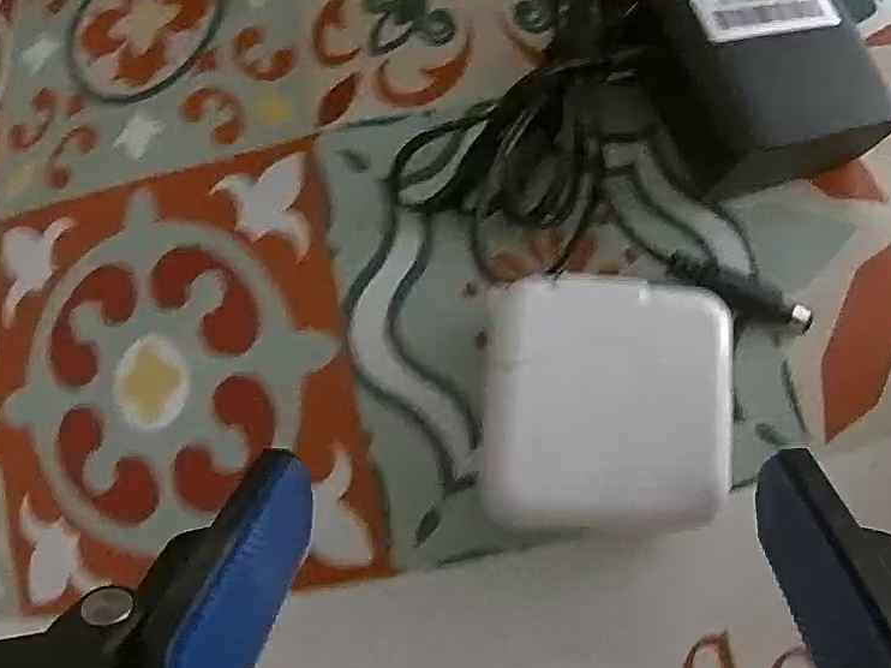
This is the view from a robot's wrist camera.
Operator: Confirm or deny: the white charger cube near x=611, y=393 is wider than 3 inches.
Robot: no
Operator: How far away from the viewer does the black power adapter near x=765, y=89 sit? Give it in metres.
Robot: 0.143
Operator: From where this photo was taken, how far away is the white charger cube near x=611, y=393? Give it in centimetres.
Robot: 12.5
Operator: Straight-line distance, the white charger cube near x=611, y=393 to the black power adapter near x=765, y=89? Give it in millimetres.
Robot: 70
